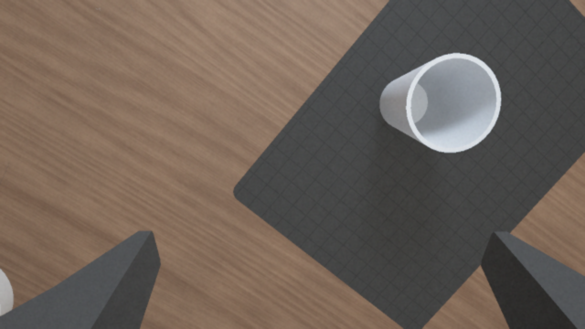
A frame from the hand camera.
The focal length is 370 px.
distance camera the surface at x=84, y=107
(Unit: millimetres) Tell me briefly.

The surface at x=84, y=107 sits 332 millimetres from the camera.

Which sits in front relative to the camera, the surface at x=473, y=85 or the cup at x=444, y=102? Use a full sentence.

Of the surface at x=473, y=85 and the cup at x=444, y=102, the shallower in depth is the surface at x=473, y=85.

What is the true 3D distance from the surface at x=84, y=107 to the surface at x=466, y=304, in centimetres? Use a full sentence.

The Euclidean distance from the surface at x=84, y=107 to the surface at x=466, y=304 measures 42.8 centimetres.

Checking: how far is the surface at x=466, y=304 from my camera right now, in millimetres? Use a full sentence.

In camera coordinates, the surface at x=466, y=304 has a depth of 395 millimetres.

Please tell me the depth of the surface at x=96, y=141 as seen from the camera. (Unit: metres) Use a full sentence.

From where the picture was taken, the surface at x=96, y=141 is about 0.338 metres away.

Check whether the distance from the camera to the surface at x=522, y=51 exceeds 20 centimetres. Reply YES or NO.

YES

